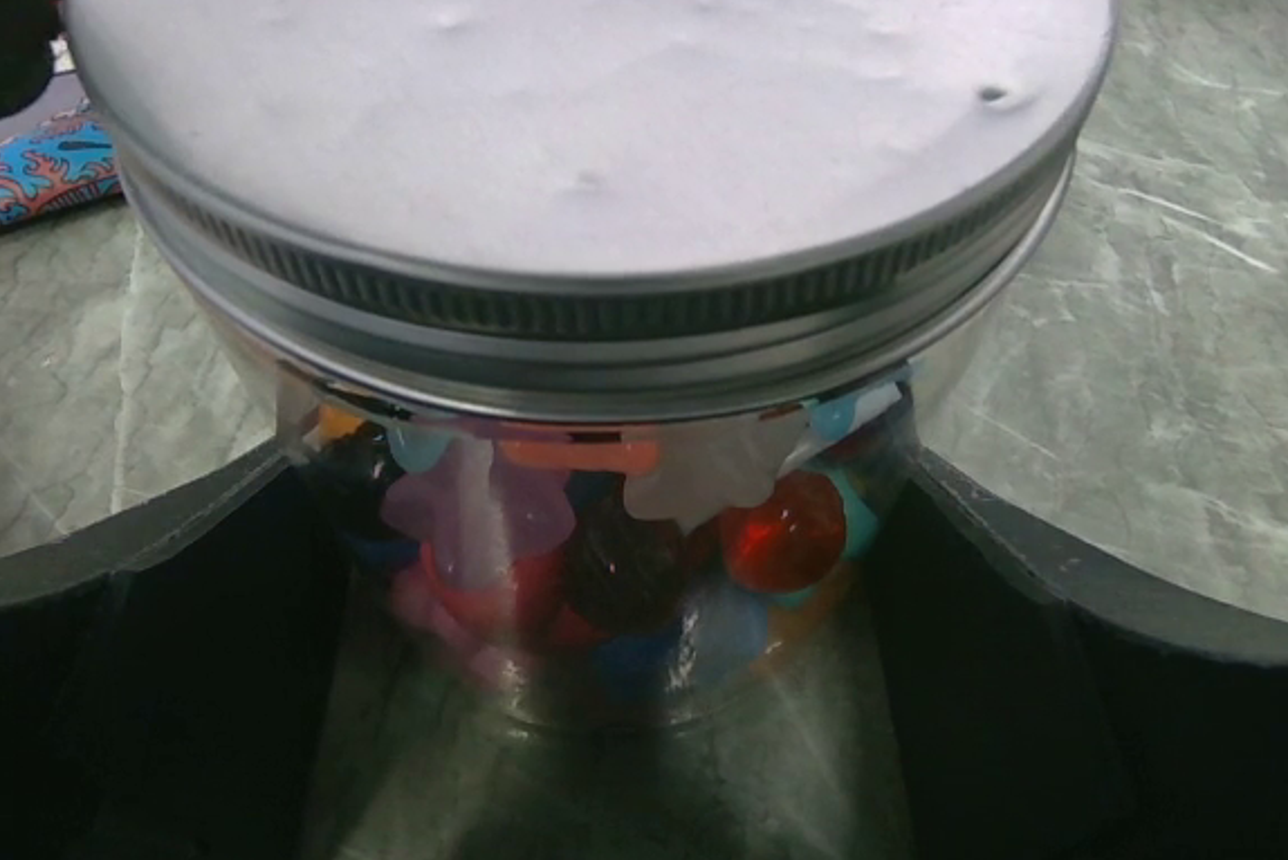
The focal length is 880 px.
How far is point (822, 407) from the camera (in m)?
0.07
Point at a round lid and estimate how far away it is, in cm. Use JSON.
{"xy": [622, 102], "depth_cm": 5.7}
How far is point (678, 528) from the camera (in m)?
0.08
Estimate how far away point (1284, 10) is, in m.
0.25
